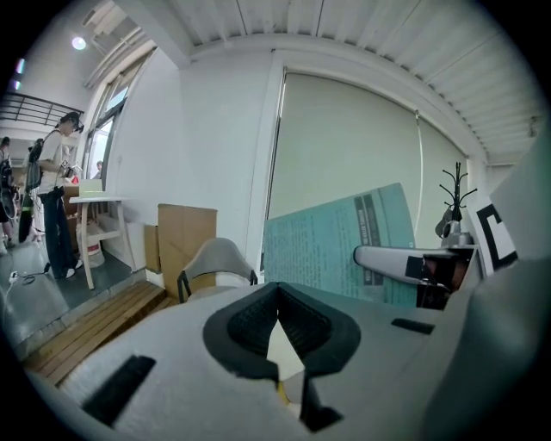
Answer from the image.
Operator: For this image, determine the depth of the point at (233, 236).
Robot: Roughly 1.00 m
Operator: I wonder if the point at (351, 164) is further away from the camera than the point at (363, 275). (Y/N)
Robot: Y
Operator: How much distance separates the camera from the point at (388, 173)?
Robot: Roughly 1.02 m
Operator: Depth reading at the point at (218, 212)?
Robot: Roughly 0.98 m
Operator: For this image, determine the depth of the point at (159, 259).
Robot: Roughly 1.03 m
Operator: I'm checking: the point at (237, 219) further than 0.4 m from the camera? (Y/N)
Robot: Y
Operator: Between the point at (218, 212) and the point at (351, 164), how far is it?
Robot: Roughly 1.25 m
